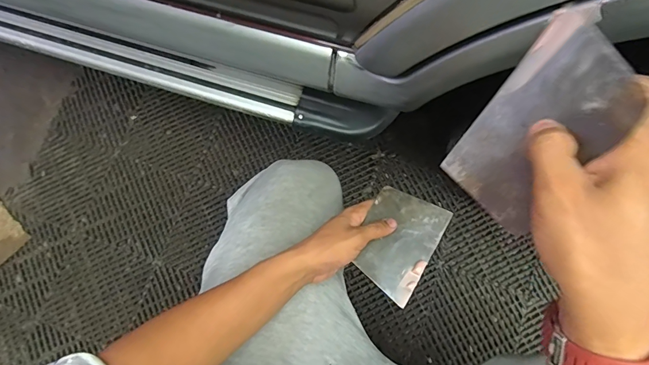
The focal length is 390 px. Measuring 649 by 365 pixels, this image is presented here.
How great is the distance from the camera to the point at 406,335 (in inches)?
32.95

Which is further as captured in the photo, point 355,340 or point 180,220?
point 180,220

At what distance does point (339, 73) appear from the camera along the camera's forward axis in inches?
19.75

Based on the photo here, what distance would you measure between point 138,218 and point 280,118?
0.476 meters

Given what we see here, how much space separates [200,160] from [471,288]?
690mm

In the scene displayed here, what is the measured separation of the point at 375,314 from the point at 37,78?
41.07 inches

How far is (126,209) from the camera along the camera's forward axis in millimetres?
906

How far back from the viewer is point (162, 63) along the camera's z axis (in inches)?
26.70

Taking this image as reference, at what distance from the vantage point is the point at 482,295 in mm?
863

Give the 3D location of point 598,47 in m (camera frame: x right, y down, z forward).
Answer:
(0.167, -0.082, 0.236)

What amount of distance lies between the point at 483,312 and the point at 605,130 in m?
0.730

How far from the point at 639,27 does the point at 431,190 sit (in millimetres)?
676

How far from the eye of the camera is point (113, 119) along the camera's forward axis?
3.135 ft

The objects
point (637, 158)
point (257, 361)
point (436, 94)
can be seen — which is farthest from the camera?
point (257, 361)

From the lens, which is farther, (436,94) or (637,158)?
(436,94)

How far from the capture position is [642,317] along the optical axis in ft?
0.667

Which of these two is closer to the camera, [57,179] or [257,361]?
[257,361]

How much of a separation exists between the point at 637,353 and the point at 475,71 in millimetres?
255

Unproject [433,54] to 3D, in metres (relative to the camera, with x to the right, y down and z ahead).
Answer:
(0.102, -0.121, 0.365)

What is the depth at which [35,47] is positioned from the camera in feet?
2.316

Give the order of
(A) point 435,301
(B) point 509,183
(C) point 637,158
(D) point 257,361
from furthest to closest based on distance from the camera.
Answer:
(A) point 435,301, (D) point 257,361, (B) point 509,183, (C) point 637,158

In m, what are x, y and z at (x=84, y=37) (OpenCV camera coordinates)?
(-0.428, -0.258, 0.691)

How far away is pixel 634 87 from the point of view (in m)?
0.213
